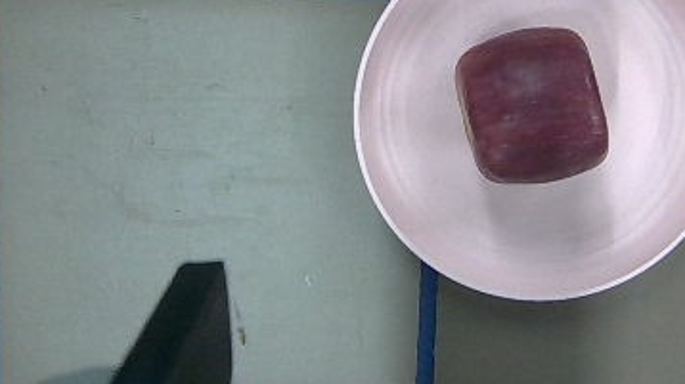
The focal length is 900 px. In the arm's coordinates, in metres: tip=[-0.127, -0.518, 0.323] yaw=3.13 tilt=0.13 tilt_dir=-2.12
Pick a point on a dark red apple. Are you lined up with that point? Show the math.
Dark red apple: pixel (530, 104)
Spot straight below the gripper: (427, 84)
Error right in the image ≈ 0.043 m
Error up in the image ≈ -0.001 m
Image right, in the arm's axes = (cos(yaw), sin(yaw)) = (cos(3.13), sin(3.13)) = (-1.000, 0.012)
Image up, in the arm's axes = (-sin(yaw), cos(yaw)) = (-0.012, -1.000)
Move = error right * image right + error up * image up = 0.043 * (-1.000, 0.012) + (-0.001) * (-0.012, -1.000) = (-0.043, 0.002) m
New position = tip + move = (-0.127, -0.518) + (-0.043, 0.002) = (-0.170, -0.516) m
Length of the move = sqrt((-0.043)^2 + 0.002^2) = 0.043 m
Lined up (within 0.02 m)? 0.043 >= 0.02, so no
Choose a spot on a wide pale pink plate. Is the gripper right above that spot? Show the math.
Wide pale pink plate: pixel (664, 167)
Spot straight below the gripper: (427, 84)
Error right in the image ≈ 0.126 m
Error up in the image ≈ -0.047 m
Image right, in the arm's axes = (cos(yaw), sin(yaw)) = (cos(3.13), sin(3.13)) = (-1.000, 0.012)
Image up, in the arm's axes = (-sin(yaw), cos(yaw)) = (-0.012, -1.000)
Move = error right * image right + error up * image up = 0.126 * (-1.000, 0.012) + (-0.047) * (-0.012, -1.000) = (-0.125, 0.049) m
New position = tip + move = (-0.127, -0.518) + (-0.125, 0.049) = (-0.252, -0.469) m
Length of the move = sqrt((-0.125)^2 + 0.049^2) = 0.134 m
Lined up (within 0.02 m)? 0.134 >= 0.02, so no
